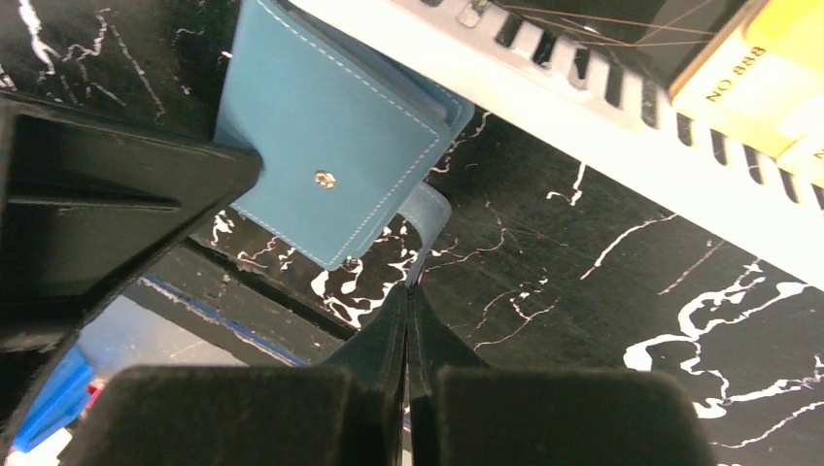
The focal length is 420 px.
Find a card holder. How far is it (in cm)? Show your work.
Pixel: (350, 123)
Edge pixels: (224, 91), (410, 191)
Size in the image = √((410 − 224)² + (191 − 91)²) = 211 px
Actual size ≈ 7.4 cm
Distance from the camera = focal length × actual size ÷ size in the image = 420 × 7.4 ÷ 211 = 14.7 cm
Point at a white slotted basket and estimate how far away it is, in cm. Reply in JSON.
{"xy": [659, 155], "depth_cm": 8.9}
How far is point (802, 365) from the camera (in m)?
0.17
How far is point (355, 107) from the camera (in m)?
0.13
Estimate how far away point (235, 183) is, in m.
0.16
